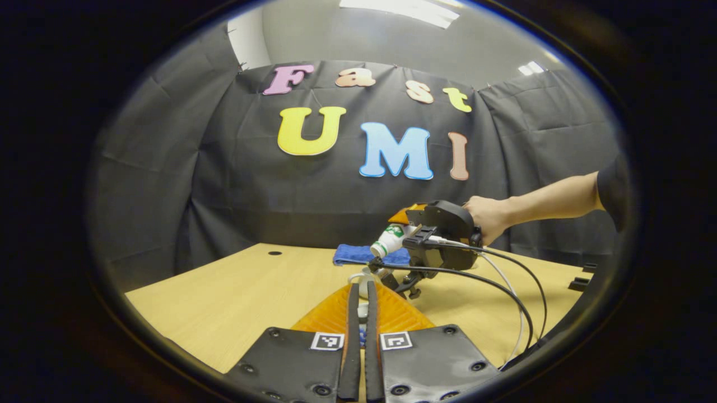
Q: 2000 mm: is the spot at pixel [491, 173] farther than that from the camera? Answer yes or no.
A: no
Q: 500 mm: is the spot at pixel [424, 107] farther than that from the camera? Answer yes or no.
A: yes
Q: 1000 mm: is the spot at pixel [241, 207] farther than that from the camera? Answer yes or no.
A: no
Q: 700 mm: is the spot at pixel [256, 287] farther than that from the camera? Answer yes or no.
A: no
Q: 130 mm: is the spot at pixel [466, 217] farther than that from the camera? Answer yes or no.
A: yes
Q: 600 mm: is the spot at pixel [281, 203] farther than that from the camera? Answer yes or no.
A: yes
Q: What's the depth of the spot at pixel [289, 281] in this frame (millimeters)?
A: 425
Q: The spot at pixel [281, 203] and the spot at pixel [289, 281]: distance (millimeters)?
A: 488
